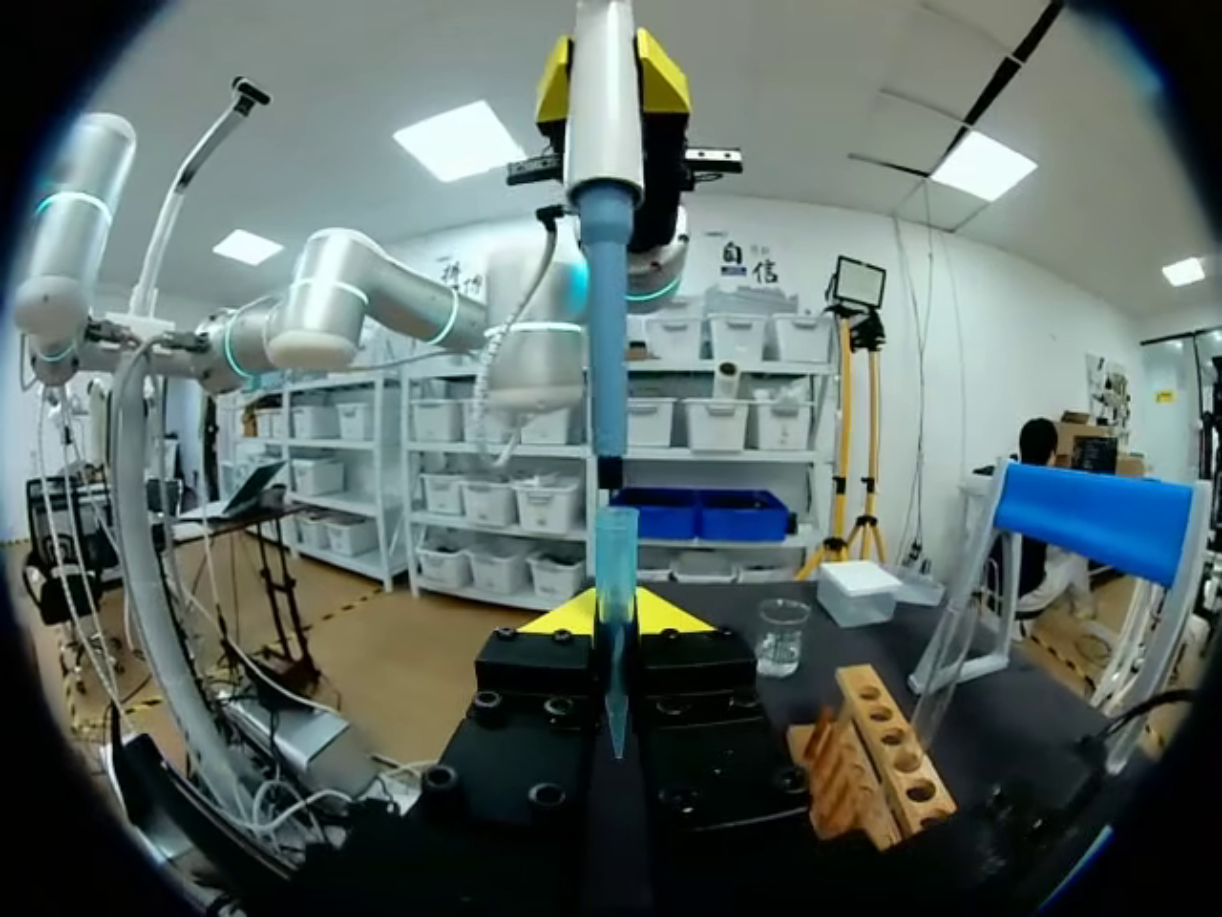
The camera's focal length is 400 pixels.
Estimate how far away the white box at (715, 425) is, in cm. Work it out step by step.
Real size ≈ 26.1 cm
Edges: (688, 425), (745, 425)
Apparent size = 745 − 688 = 57 px
Distance from the camera = focal length × real size ÷ apparent size = 400 × 26.1 ÷ 57 = 183.2 cm
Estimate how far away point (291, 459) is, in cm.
244.8
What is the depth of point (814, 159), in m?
1.695
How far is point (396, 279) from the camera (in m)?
0.474
